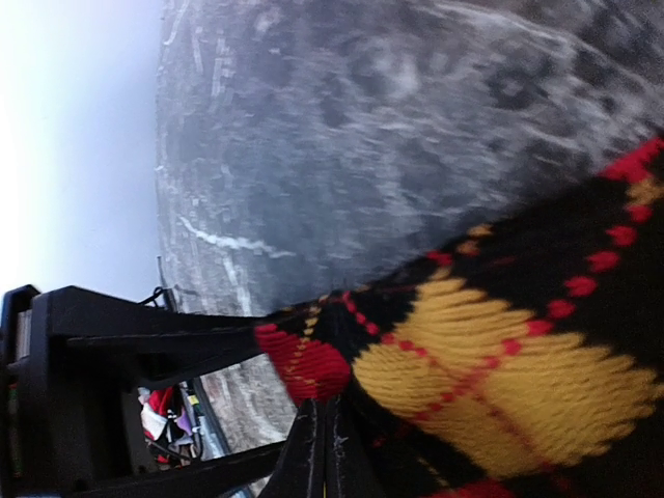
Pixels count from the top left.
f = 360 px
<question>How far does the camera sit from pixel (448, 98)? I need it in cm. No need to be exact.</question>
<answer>6 cm</answer>
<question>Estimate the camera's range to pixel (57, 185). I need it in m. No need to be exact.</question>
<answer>0.52 m</answer>
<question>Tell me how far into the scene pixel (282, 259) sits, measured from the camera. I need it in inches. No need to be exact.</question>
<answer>5 in</answer>
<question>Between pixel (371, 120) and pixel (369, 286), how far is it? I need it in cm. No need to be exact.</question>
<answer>4 cm</answer>
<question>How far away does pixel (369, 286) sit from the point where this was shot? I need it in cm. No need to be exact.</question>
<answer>9 cm</answer>
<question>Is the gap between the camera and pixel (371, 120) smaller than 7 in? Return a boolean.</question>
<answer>true</answer>
